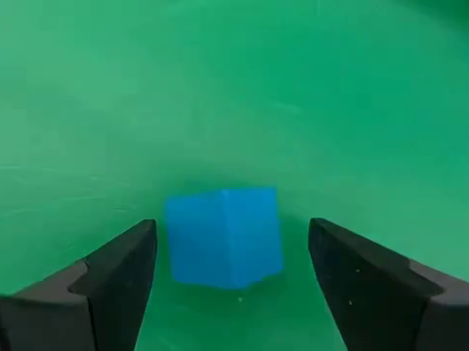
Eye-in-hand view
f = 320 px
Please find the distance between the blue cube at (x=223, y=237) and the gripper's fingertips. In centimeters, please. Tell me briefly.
The straight-line distance between the gripper tips and the blue cube at (x=223, y=237) is 1.5 cm.
